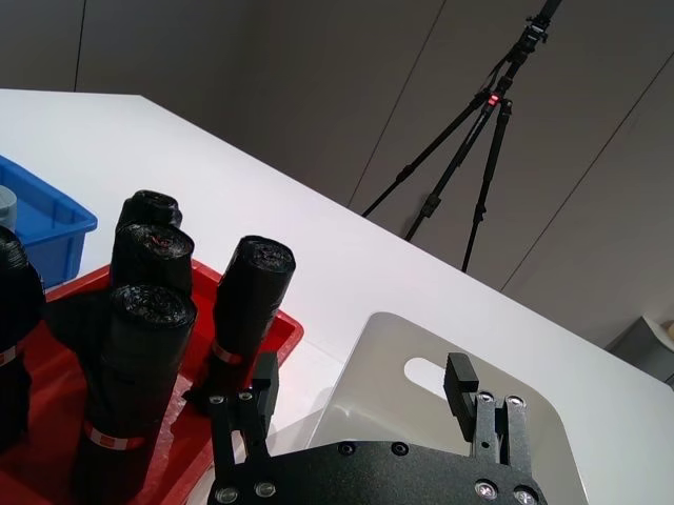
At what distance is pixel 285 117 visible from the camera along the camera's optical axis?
9.493 ft

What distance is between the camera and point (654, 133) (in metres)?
2.271

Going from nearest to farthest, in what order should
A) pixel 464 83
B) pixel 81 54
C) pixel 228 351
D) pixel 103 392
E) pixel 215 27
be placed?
pixel 103 392 < pixel 228 351 < pixel 81 54 < pixel 215 27 < pixel 464 83

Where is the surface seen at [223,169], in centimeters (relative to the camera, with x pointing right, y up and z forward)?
(-24.7, 18.4, 88.8)

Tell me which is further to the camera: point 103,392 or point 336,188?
point 336,188

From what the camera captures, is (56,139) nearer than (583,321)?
Yes

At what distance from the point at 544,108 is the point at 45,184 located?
2643 millimetres

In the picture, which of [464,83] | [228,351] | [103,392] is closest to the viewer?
[103,392]

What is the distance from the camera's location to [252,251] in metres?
0.304

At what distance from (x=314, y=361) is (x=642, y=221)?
265.1 cm

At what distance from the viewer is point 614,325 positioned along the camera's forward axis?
2626mm

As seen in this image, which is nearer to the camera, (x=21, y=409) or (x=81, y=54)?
(x=21, y=409)

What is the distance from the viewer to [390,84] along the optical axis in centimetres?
262.4

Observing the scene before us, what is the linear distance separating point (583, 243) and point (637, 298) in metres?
0.455

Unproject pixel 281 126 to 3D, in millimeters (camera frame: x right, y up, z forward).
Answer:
(-404, 914, 2932)

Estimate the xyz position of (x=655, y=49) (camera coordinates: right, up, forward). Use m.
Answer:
(1.685, 1.096, 2.185)

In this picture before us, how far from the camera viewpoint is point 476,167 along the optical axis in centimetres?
275.2

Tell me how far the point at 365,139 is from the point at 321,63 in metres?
0.560

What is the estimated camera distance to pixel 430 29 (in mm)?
2450

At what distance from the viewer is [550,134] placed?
8.125ft

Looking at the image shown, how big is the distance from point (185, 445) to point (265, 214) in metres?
0.520

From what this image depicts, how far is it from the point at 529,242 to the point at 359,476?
9.493 feet

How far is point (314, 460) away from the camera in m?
0.132
